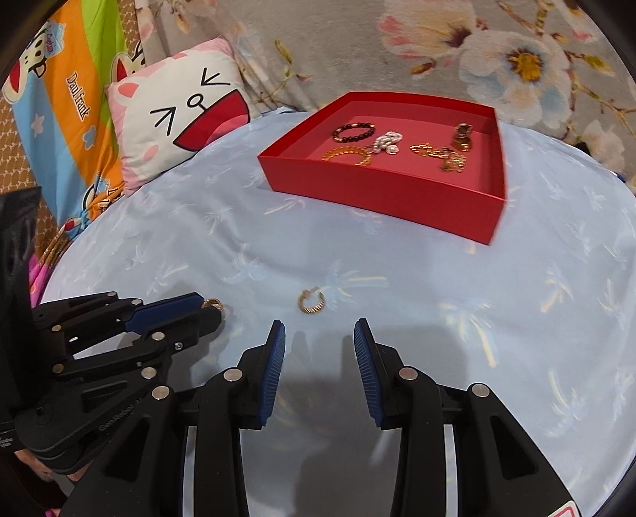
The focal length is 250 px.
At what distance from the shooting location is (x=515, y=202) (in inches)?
7.52

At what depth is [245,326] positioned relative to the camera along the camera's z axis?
161mm

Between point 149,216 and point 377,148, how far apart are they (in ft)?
1.14

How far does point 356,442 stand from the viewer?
102 mm

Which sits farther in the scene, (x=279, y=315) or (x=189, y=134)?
(x=189, y=134)

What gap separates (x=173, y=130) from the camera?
1.300 ft

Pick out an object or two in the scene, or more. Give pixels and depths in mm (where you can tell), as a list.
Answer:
- red tray (382, 199): 200 mm
- colourful printed sheet (63, 111)
- dark bead bracelet (353, 132)
- white cartoon-face pillow (178, 119): 391 mm

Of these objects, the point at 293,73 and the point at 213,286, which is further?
the point at 293,73

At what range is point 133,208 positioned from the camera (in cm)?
36.0

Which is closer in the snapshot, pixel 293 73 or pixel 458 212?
pixel 458 212

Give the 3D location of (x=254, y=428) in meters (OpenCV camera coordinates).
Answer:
(-0.021, 0.052, 0.065)

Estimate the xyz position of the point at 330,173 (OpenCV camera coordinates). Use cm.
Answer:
(1.0, -8.4, 21.0)

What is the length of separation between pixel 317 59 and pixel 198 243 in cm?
44.7

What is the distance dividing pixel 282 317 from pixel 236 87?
1.831ft

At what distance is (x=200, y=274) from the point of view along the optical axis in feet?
0.67

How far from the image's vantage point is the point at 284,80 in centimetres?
45.1

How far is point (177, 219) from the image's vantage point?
28.0 centimetres

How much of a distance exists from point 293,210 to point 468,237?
166mm
